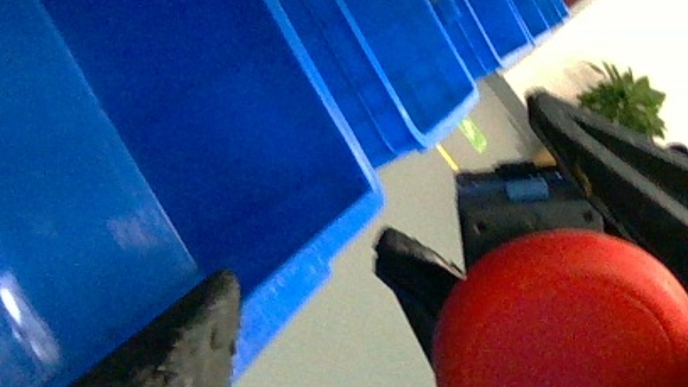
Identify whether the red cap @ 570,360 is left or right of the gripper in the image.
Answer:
Right
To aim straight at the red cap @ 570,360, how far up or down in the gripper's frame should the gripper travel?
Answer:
Down by 0.001 m
